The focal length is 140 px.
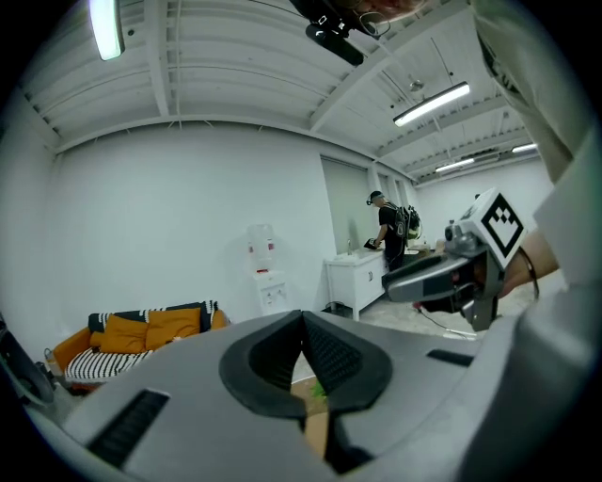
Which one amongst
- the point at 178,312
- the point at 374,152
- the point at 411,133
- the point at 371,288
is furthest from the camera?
the point at 374,152

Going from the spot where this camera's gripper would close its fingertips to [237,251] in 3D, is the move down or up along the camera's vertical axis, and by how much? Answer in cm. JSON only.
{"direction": "down", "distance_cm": 6.4}

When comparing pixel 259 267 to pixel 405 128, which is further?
pixel 405 128

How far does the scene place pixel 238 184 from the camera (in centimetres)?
153.8

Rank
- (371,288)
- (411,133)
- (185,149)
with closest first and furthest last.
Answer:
(185,149) → (371,288) → (411,133)

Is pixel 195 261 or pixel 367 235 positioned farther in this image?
pixel 367 235

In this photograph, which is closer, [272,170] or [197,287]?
[197,287]

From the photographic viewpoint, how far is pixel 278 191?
1.781 meters

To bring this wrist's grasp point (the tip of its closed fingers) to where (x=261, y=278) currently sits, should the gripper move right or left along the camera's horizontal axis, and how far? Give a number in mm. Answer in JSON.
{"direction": "left", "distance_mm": 377}

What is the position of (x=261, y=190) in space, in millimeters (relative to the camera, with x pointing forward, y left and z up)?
(1666, 498, 625)

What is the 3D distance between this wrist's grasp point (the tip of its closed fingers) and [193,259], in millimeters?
1613

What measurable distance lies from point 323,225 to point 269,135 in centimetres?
156.5

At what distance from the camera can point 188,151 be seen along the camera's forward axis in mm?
1254

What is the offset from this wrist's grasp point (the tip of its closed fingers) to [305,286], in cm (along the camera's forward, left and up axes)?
(175.1, -4.3, -55.9)

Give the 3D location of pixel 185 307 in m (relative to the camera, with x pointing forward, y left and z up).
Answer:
(1.130, 1.169, -0.670)

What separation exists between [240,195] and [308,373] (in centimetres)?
198.2

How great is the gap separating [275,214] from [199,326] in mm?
1477

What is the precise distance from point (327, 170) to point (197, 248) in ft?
7.824

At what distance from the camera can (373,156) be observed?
2794mm

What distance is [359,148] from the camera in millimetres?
2491

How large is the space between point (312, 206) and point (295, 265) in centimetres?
86.7

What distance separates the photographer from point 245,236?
154.6 centimetres

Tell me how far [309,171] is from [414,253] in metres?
2.408

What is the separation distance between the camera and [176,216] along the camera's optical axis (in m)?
1.195

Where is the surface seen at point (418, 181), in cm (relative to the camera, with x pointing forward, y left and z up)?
(445.7, -461.1, 237.6)

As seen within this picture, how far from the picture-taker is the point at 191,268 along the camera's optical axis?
1.243 metres

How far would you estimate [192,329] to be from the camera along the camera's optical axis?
971mm
